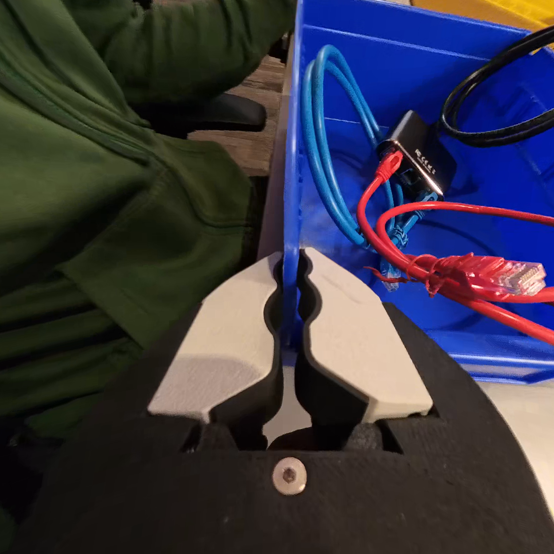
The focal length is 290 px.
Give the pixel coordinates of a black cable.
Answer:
(536,82)

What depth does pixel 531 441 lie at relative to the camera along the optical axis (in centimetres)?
16.3

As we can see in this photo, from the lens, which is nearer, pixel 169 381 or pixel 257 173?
pixel 169 381

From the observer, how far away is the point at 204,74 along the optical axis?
1.302ft

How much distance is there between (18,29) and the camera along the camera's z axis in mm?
233

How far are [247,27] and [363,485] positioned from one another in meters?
0.485

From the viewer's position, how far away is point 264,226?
23.2 cm

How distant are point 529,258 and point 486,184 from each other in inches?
3.59

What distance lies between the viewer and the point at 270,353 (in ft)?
0.256

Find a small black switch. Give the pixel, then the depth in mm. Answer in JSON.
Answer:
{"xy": [417, 153], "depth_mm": 239}

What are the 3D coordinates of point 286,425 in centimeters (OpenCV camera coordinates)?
(0.6, 8.0, 16.1)

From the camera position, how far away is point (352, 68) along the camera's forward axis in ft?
0.910

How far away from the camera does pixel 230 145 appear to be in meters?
1.623

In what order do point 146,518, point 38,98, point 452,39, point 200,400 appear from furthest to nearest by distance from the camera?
1. point 452,39
2. point 38,98
3. point 200,400
4. point 146,518

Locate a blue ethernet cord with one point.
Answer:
(319, 136)

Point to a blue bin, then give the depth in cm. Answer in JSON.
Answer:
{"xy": [438, 48], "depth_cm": 26.1}

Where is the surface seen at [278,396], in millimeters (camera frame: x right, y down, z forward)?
(1, 31, 77)

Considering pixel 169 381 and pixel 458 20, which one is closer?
pixel 169 381

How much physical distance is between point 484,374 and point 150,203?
0.278 metres

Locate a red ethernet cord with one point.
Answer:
(506, 215)

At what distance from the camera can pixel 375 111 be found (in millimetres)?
307

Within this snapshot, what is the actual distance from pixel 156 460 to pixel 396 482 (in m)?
0.044
